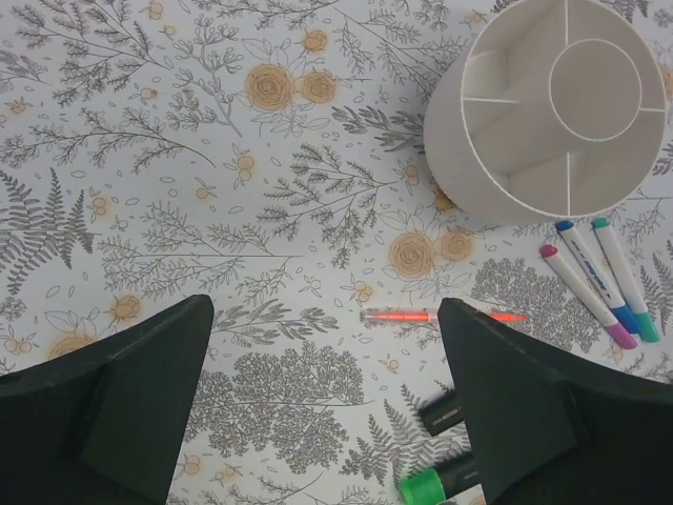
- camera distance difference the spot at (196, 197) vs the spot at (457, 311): 19.8 centimetres.
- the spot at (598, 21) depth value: 28.2 centimetres.
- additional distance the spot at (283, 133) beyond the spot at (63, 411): 27.1 centimetres.
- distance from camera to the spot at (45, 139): 31.5 centimetres.
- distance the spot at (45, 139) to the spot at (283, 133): 18.4 centimetres.
